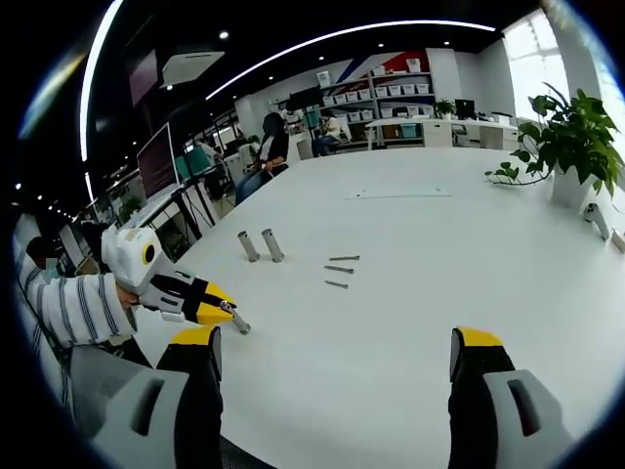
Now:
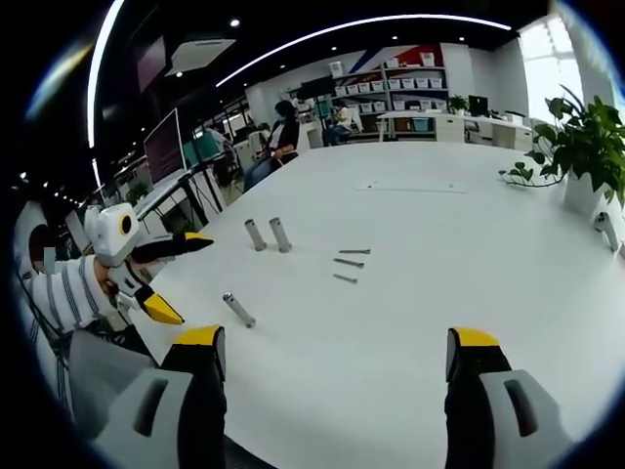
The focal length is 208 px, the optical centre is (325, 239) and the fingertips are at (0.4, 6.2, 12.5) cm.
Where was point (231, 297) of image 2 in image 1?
[228, 305]
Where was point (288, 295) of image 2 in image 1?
[282, 302]
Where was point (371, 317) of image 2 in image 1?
[363, 319]
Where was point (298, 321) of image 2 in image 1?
[292, 327]
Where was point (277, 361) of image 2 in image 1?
[273, 364]
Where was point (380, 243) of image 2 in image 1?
[370, 249]
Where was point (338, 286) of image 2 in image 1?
[331, 292]
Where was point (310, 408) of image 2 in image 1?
[306, 409]
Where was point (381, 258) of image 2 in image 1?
[371, 263]
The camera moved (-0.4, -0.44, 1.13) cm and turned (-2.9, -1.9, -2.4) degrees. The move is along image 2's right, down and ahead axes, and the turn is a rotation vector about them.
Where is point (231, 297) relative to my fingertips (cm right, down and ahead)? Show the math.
Match in image 1: (228, 305)
Lens distortion: too large to triangulate
Estimated depth ≈ 22.9 cm
Right of the camera ≈ -11.5 cm
Down from the camera ≈ 7.1 cm
From the fingertips = (right, down, depth) - fingertips = (-11.5, 7.1, 22.9) - (0.4, 6.2, 12.5) = (-11.9, 0.9, 10.4) cm
Would the fingertips close on that exact spot? no
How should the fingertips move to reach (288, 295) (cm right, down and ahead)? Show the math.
Match in image 1: (282, 302)
Lens distortion: small
Corrected for the turn = (282, 302) rotated by (2.9, 1.9, 2.4) degrees = (287, 289)
Disparity in y = 289 - 295 = -6 px, too small to triangulate
Estimated depth ≈ 29.5 cm
Right of the camera ≈ -5.4 cm
Down from the camera ≈ 8.3 cm
From the fingertips = (right, down, depth) - fingertips = (-5.4, 8.3, 29.5) - (0.4, 6.2, 12.5) = (-5.8, 2.1, 17.0) cm
Would the fingertips close on that exact spot? no
